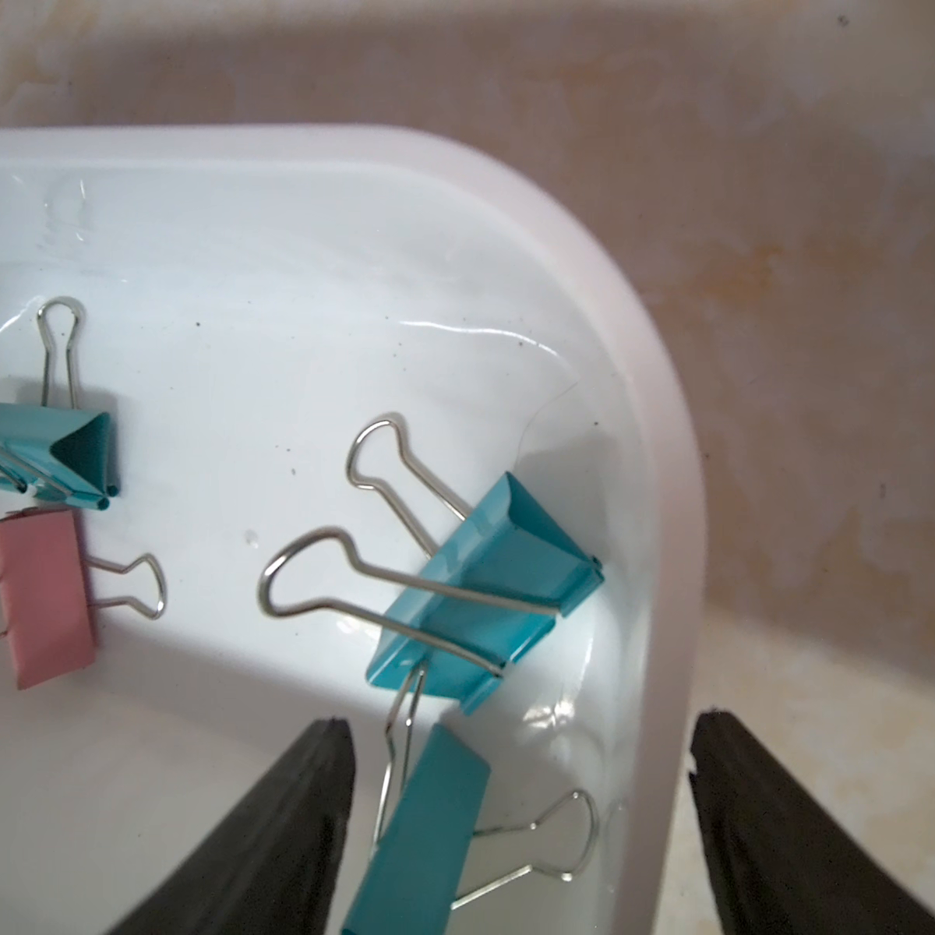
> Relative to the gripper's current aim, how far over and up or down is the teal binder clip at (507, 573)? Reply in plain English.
0.1 centimeters left and 0.5 centimeters up in the gripper's own frame.
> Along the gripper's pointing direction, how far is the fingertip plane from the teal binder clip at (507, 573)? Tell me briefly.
4.5 centimeters from the fingertips.
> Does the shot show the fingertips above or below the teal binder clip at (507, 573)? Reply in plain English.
In the shot, the fingertips are below the teal binder clip at (507, 573).
